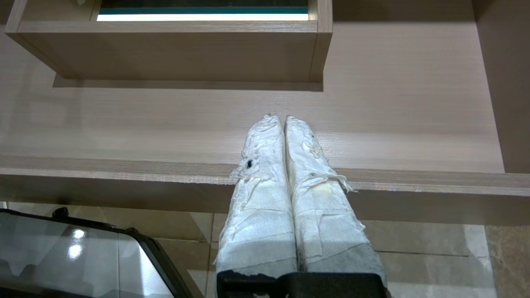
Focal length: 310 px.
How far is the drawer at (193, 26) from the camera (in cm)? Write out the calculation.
Actual size ≈ 41.2 cm
Endpoints: (6, 26), (331, 26)
Apparent size = 331 - 6 = 325 px
Depth = focal length * actual size / apparent size = 310 * 41.2 / 325 = 39.3 cm
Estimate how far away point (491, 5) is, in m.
0.455
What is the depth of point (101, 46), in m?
0.414
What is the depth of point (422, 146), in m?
0.435
